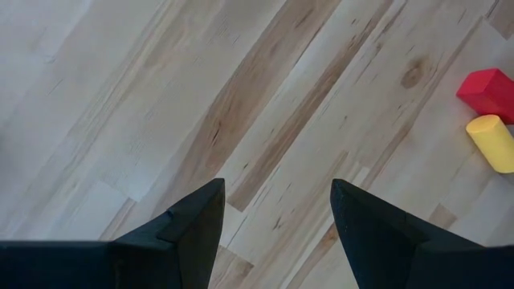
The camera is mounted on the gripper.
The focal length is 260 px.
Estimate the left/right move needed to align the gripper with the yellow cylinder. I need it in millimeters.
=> It's 228 millimetres right.
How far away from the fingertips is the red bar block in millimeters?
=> Estimated at 275 millimetres.
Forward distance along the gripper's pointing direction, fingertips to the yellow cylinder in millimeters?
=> 164 millimetres along the approach axis.
